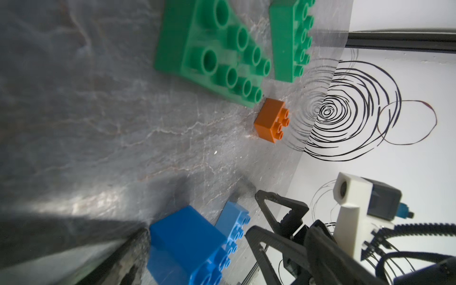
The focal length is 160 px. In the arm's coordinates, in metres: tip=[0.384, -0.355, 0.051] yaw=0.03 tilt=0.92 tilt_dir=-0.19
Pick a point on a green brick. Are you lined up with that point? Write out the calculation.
Green brick: pixel (210, 57)
Where the gripper would land if it went straight down: (183, 198)
Error right in the image ≈ 0.015 m
Error up in the image ≈ 0.086 m
Image right, in the arm's axes = (cos(yaw), sin(yaw)) = (cos(0.03), sin(0.03)) = (1.000, 0.030)
Image up, in the arm's axes = (-sin(yaw), cos(yaw)) = (-0.030, 1.000)
Move = error right × image right + error up × image up = 0.015 × (1.000, 0.030) + 0.086 × (-0.030, 1.000) = (0.012, 0.086) m
New position = tip + move = (0.384, -0.355) + (0.012, 0.086) = (0.396, -0.269) m
Length of the move = √(0.012² + 0.086²) = 0.087 m
Lined up (within 0.02 m)? 0.087 ≥ 0.02, so no
